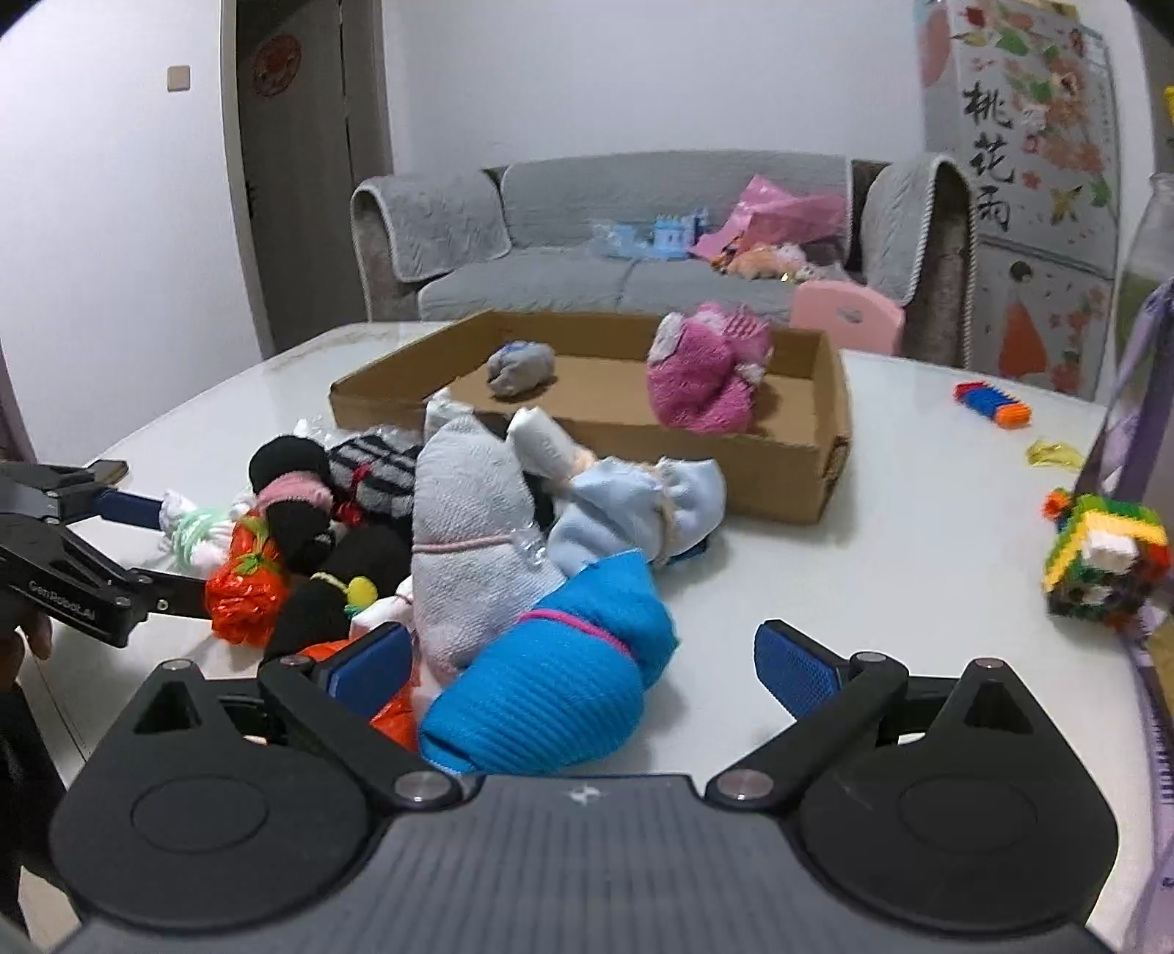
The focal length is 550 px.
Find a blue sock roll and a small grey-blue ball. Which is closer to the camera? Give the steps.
Blue sock roll: pixel (558, 676), depth ~ 13.9 cm
Small grey-blue ball: pixel (521, 368), depth ~ 39.3 cm
Comparison: 13.9 < 39.3
Closer: blue sock roll
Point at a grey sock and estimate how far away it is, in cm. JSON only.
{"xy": [469, 544], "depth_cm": 17.9}
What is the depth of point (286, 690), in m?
0.07
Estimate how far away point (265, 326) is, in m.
1.49
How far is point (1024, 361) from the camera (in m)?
1.00
